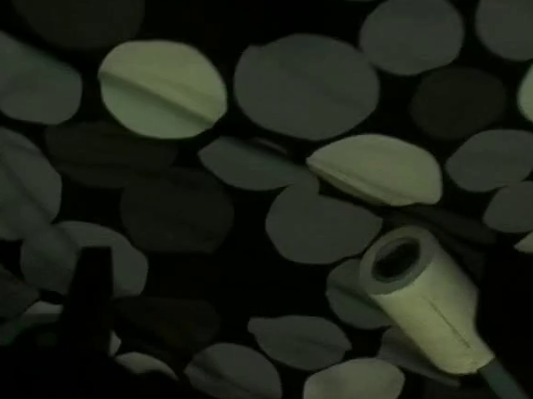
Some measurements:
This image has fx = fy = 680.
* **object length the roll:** 122 millimetres.
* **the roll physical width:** 59 millimetres.
